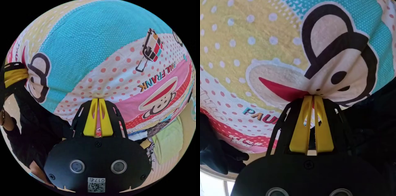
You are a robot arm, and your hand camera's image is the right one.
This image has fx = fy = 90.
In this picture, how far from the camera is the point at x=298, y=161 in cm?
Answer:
4.9cm
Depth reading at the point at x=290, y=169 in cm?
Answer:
4.5cm
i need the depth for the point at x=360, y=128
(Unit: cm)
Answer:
39.7cm
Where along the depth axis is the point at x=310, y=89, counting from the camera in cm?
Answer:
15.4cm
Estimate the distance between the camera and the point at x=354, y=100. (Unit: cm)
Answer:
18.3cm
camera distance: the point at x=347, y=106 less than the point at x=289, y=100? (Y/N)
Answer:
N
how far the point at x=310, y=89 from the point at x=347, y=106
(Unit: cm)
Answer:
12.1cm
